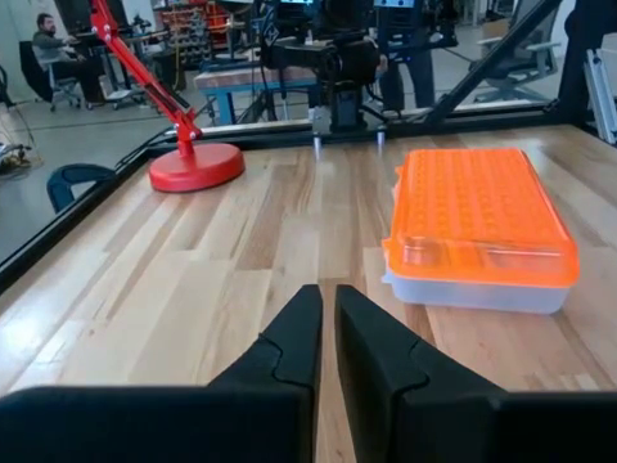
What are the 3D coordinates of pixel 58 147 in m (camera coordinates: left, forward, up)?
(2.396, 3.891, 0.807)

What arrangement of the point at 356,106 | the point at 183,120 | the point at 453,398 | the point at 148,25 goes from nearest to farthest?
the point at 453,398, the point at 183,120, the point at 356,106, the point at 148,25

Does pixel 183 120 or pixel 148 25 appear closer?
pixel 183 120

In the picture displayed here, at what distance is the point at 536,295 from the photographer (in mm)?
308

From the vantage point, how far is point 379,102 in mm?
738

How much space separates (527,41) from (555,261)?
499 mm

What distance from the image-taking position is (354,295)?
3.92 inches

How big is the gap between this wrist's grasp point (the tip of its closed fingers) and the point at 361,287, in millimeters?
265

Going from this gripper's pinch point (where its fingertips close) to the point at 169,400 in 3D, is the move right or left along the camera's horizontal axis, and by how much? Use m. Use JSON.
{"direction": "left", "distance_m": 0.018}

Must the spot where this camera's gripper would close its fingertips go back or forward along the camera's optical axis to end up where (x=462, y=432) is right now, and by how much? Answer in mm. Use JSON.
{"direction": "back", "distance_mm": 62}

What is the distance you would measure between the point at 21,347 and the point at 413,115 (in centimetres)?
65.8

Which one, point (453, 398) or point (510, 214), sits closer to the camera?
point (453, 398)

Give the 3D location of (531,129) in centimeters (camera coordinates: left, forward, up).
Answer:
(-36.4, 69.0, 16.7)

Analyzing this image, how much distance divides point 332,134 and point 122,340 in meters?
0.501

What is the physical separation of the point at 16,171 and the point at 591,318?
4.516 metres

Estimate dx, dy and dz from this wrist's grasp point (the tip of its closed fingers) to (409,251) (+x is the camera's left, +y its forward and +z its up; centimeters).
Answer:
(-7.1, 21.2, 0.5)

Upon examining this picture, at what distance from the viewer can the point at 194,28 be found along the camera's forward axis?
172.20 inches

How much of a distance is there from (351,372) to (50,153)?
4.390 m

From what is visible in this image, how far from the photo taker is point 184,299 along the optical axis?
0.379 metres

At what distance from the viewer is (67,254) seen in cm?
47.6

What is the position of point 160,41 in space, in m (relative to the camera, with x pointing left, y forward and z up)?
(1.571, 4.344, 2.005)

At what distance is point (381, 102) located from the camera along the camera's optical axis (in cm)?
73.9

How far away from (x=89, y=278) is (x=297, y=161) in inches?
14.26

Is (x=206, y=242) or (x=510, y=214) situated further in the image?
(x=206, y=242)

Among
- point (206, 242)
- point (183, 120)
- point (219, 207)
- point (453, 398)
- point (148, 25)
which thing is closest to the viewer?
point (453, 398)

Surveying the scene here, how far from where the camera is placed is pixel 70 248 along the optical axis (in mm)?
485

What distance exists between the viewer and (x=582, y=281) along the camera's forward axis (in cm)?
34.8
